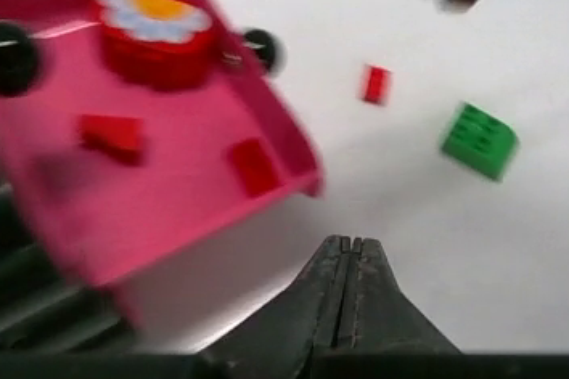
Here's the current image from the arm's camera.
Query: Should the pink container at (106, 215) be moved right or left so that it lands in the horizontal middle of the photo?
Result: Right
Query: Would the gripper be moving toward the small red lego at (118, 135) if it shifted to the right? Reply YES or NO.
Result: NO
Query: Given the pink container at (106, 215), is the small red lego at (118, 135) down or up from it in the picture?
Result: Up
